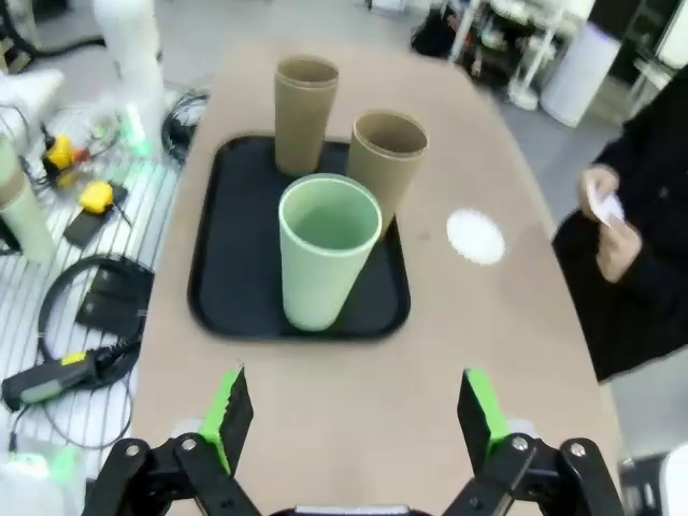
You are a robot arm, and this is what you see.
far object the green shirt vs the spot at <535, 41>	Can't see any green shirt.
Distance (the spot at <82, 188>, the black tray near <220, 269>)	470 millimeters.
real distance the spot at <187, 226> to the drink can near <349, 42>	No drink can visible.
